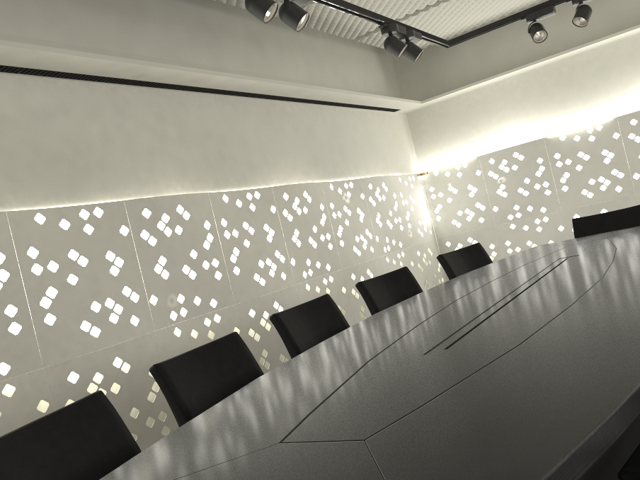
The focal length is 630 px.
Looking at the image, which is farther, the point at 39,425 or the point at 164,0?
the point at 164,0

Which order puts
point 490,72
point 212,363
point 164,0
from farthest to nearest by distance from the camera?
point 490,72, point 164,0, point 212,363

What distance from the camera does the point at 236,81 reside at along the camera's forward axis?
3701 millimetres

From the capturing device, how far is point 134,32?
343cm

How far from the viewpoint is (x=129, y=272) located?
3.01m

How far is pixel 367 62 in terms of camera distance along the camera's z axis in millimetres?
5709

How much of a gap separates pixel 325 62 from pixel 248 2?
2.72 metres

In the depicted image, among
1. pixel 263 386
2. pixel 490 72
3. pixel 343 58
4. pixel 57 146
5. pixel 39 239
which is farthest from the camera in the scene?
pixel 490 72

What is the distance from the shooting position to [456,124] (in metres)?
5.93

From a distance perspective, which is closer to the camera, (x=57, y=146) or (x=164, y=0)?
(x=57, y=146)

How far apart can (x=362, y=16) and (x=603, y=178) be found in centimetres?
308

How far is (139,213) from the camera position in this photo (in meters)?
3.12

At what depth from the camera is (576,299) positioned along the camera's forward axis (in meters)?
1.80

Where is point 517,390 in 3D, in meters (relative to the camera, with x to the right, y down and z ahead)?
(0.35, 0.26, 1.10)

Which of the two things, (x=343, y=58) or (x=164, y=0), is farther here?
(x=343, y=58)

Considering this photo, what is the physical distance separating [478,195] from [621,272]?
12.4ft

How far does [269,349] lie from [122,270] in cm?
110

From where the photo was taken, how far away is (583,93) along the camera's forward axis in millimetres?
5297

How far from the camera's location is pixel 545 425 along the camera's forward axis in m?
0.91

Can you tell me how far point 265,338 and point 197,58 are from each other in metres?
1.73

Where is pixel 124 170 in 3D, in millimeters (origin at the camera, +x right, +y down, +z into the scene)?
(-983, -352, 3185)

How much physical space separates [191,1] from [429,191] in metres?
3.00

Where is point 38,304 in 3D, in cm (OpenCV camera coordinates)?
(-115, 27, 260)
